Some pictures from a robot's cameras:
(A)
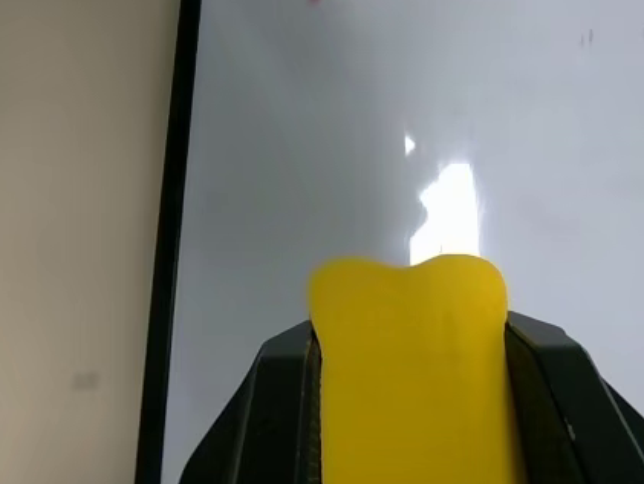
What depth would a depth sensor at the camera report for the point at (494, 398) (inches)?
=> 3.3
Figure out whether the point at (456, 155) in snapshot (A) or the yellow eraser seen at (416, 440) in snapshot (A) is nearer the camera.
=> yellow eraser seen at (416, 440) in snapshot (A)
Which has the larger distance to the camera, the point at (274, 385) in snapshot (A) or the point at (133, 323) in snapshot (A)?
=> point at (133, 323) in snapshot (A)
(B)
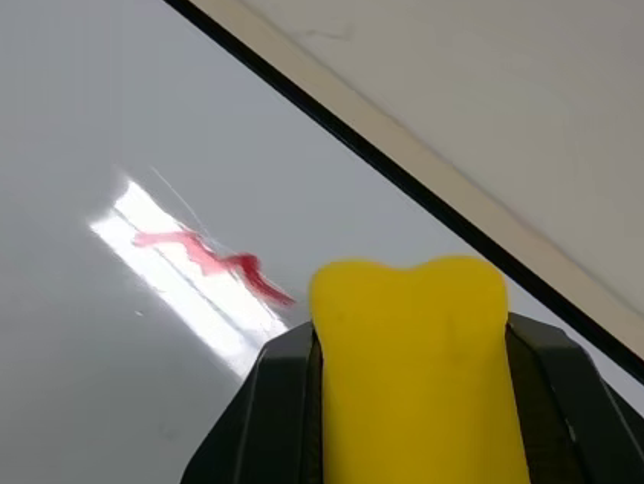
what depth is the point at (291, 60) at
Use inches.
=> 5.9
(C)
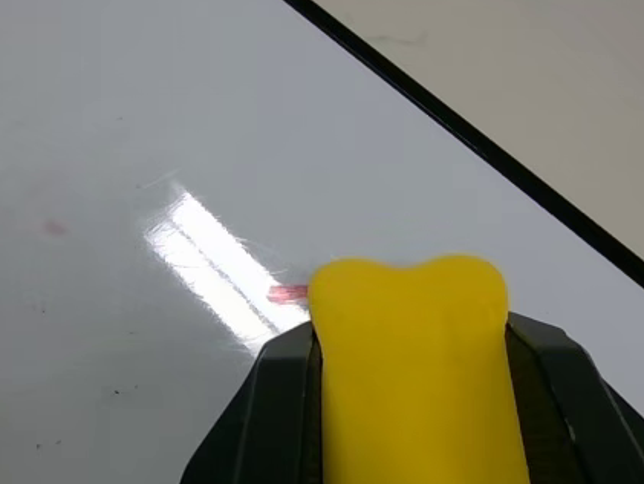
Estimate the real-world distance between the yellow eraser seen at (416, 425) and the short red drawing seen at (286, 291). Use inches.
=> 1.7
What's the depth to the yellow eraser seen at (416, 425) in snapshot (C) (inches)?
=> 3.3
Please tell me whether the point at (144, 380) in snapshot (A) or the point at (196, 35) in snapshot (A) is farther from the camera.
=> point at (196, 35) in snapshot (A)
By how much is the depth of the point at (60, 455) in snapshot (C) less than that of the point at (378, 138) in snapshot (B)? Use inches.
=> 1.4
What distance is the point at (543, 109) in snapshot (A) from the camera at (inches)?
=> 5.4
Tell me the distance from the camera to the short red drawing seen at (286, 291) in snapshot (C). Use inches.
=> 4.7
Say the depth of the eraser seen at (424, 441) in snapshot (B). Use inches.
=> 3.2
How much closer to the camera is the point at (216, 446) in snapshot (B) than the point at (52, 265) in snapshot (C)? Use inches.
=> 2.2
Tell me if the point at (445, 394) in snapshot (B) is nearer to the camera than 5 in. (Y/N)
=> Y
